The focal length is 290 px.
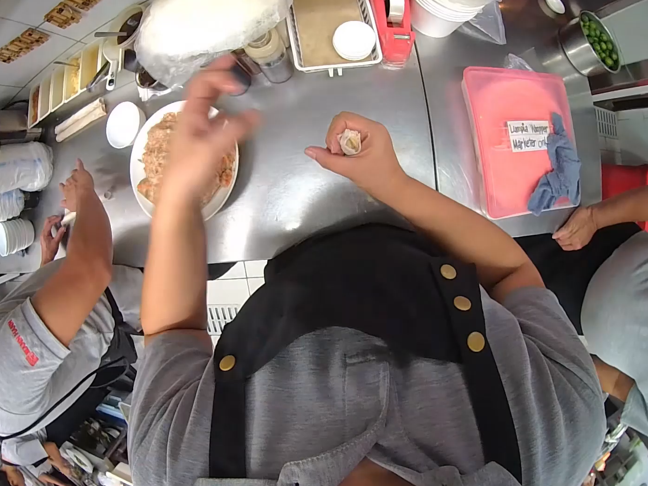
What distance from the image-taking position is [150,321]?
0.309 m

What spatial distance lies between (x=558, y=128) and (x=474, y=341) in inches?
22.96

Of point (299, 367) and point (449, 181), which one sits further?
point (449, 181)

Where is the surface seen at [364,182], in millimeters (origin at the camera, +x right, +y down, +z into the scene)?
(49, -72, 337)

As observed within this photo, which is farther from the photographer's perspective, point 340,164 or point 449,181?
point 449,181

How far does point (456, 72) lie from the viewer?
49.5 centimetres

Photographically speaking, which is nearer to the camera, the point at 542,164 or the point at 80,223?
the point at 80,223

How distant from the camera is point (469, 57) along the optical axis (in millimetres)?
491

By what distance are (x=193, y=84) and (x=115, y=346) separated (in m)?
0.565

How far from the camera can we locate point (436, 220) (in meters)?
0.328

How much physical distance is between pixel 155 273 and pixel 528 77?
754 mm

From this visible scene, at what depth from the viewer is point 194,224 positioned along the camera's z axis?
279 millimetres

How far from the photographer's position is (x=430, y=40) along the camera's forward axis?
47.5 cm

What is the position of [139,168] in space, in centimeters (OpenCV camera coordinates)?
(-36.5, -15.0, 47.1)

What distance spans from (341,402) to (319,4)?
0.646m

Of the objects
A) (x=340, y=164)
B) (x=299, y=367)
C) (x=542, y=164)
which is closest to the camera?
(x=299, y=367)

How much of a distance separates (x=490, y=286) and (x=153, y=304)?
16.49 inches

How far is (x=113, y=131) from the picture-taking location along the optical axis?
47.6 centimetres

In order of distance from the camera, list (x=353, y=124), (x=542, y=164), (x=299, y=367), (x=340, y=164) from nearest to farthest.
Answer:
(x=299, y=367) → (x=353, y=124) → (x=340, y=164) → (x=542, y=164)

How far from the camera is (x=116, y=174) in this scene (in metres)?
0.552

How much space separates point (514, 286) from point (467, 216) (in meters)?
0.110

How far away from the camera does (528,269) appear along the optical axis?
0.305 metres

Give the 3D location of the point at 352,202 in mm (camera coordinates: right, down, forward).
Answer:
(56, -77, 549)
